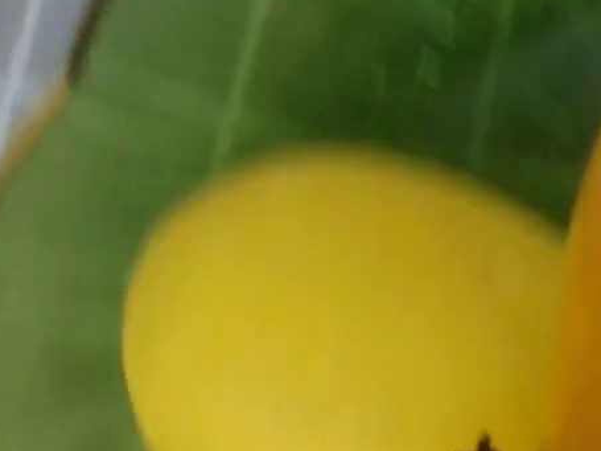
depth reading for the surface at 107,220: 21 centimeters
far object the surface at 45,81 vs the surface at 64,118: the surface at 45,81
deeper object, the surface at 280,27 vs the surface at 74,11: the surface at 74,11
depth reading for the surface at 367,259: 16 centimeters
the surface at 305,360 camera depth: 16 centimeters
